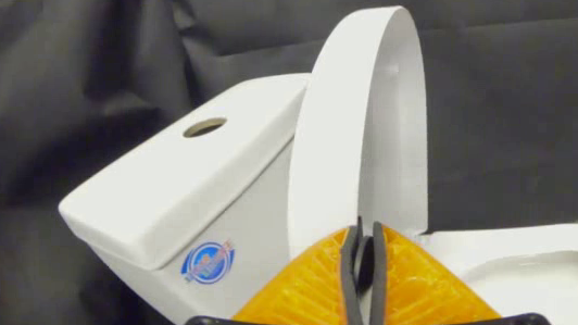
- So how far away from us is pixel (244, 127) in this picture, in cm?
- 32.1cm.
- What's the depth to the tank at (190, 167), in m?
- 0.272m.
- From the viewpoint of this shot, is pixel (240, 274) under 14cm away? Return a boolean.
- False
